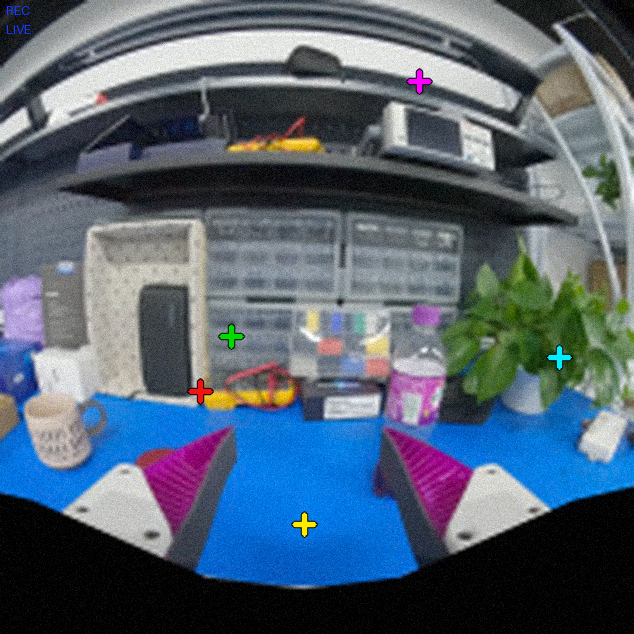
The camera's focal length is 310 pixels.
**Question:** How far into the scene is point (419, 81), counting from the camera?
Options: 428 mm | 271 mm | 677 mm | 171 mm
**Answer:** 677 mm

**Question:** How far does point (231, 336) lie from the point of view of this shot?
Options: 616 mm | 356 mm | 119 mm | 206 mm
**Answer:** 616 mm

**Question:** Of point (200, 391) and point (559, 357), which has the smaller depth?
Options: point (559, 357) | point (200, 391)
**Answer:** point (559, 357)

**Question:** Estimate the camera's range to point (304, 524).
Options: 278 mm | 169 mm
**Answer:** 278 mm

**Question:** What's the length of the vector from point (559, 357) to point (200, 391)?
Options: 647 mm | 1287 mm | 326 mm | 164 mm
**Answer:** 647 mm

